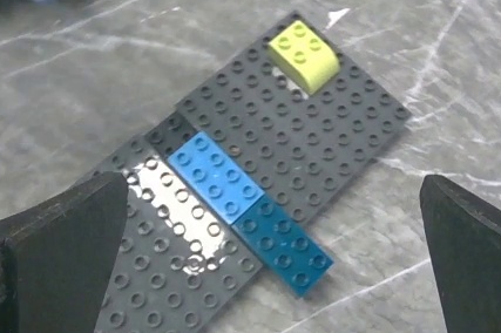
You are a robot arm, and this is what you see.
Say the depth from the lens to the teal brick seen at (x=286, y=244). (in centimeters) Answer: ~33.1 cm
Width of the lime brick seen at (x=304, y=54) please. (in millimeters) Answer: ~51 mm
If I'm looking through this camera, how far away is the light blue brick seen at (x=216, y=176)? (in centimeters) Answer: ~34.5 cm
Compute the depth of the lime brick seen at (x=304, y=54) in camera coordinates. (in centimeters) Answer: ~37.5 cm
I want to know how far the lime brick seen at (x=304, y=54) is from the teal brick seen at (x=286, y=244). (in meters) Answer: ~0.137 m
